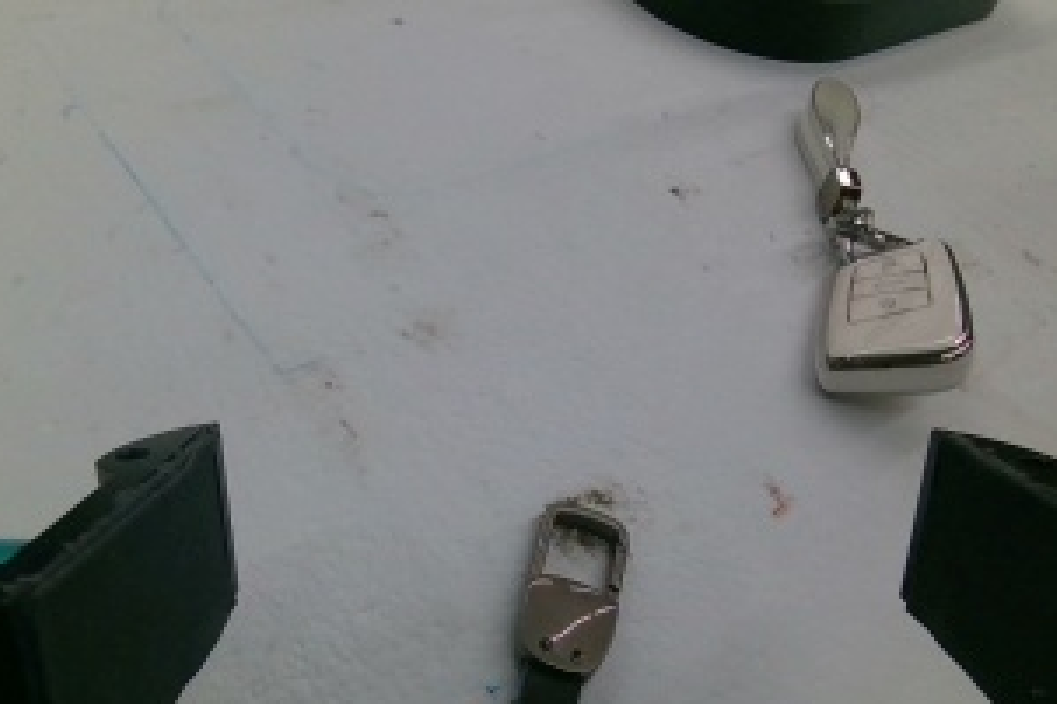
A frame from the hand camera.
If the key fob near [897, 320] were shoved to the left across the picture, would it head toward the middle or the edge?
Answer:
the middle
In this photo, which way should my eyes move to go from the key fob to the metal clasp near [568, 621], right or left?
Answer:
left
